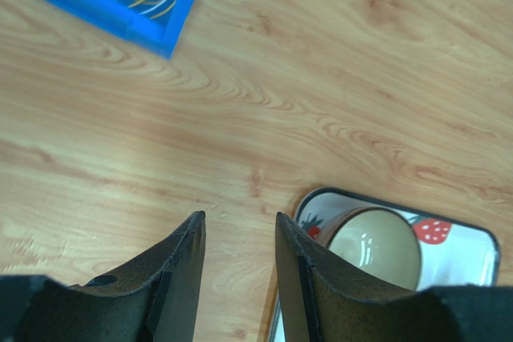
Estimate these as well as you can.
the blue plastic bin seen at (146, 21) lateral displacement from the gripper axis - left 8.2 cm
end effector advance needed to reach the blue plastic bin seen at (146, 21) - 19.4 cm
